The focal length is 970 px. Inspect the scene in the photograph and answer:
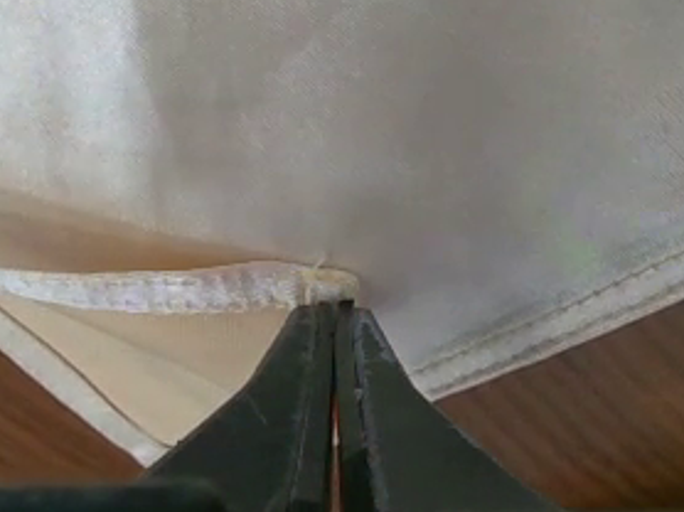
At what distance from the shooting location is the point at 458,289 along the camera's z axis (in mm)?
152

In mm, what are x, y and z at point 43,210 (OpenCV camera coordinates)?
(-49, -8, 159)

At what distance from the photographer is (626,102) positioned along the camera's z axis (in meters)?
0.124

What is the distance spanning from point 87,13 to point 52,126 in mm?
23

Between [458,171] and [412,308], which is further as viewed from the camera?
[412,308]

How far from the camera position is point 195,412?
185 mm

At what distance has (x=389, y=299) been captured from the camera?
15.6 centimetres

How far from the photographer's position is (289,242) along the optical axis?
0.152 metres

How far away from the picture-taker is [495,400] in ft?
0.548

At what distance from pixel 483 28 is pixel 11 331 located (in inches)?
4.29

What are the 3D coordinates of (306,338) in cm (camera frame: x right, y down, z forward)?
(-0.5, 1.1, 12.6)

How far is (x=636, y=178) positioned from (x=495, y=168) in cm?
1.9

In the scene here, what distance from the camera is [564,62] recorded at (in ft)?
0.399

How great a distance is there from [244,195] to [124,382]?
0.184 feet

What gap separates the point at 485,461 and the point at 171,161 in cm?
7.8

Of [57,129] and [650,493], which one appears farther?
[650,493]

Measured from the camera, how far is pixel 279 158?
0.141 m

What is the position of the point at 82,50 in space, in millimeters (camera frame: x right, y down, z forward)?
(-36, -29, 134)

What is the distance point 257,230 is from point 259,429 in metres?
0.061

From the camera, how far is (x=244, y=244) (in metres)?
0.155
